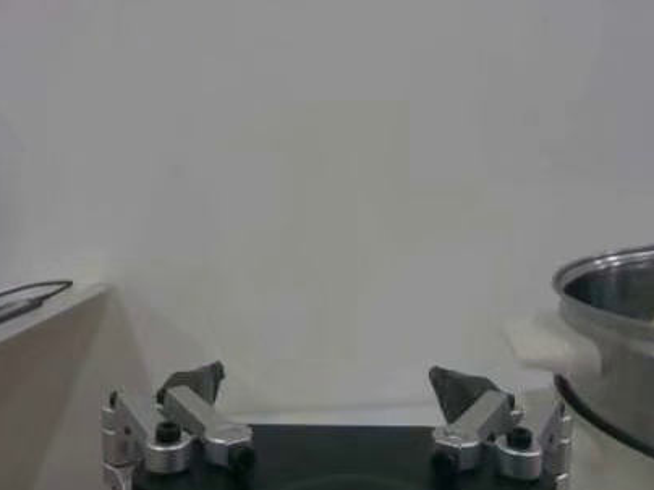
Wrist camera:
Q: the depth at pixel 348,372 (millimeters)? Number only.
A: 704
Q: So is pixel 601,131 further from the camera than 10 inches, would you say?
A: Yes.
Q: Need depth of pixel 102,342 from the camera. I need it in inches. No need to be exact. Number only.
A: 29
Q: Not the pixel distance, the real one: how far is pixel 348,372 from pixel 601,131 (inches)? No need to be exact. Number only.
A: 17
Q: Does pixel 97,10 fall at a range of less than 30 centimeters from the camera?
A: No.
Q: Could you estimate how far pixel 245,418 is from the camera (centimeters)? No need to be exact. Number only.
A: 71
